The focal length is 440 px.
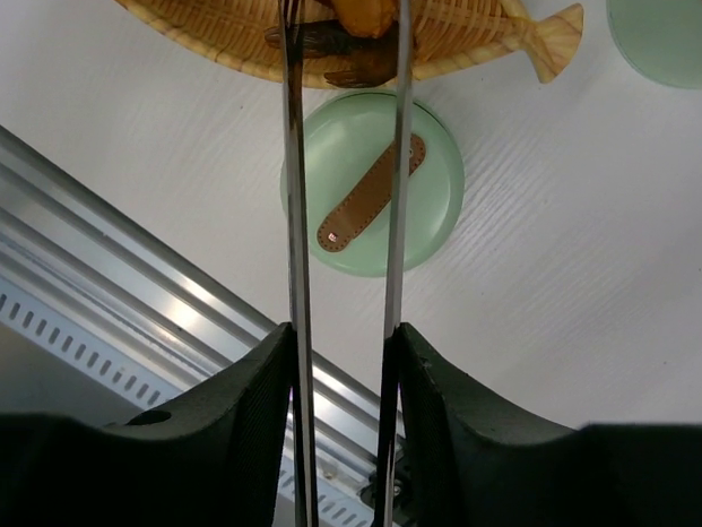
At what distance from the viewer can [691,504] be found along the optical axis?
3.0 centimetres

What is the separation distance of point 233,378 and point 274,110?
0.202 meters

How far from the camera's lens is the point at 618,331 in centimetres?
29.2

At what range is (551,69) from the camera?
189mm

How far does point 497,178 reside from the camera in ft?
0.859

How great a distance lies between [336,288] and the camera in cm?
29.9

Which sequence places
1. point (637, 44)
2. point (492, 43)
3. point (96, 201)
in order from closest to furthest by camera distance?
point (492, 43) < point (637, 44) < point (96, 201)

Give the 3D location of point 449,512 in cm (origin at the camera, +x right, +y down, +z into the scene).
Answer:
(1.6, 3.9, 6.9)

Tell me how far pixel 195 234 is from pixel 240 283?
0.044m

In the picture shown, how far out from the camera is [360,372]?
32.4cm

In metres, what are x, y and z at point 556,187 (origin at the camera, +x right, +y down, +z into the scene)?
(0.122, -0.045, 0.260)

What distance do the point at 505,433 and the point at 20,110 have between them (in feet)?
1.090

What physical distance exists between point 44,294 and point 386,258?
0.253 meters

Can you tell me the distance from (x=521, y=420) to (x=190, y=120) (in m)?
0.256

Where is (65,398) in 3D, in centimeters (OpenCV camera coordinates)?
(-23.5, 11.1, 36.1)

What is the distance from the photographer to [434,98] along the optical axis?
9.76 inches

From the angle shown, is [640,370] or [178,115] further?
[640,370]

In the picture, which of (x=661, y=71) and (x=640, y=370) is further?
(x=640, y=370)

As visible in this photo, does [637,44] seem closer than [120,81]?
Yes

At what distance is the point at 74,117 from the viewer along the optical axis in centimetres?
27.2

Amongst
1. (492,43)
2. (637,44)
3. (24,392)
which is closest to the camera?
(492,43)

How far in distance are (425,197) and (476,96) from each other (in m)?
0.063

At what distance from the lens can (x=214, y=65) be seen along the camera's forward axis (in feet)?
0.831
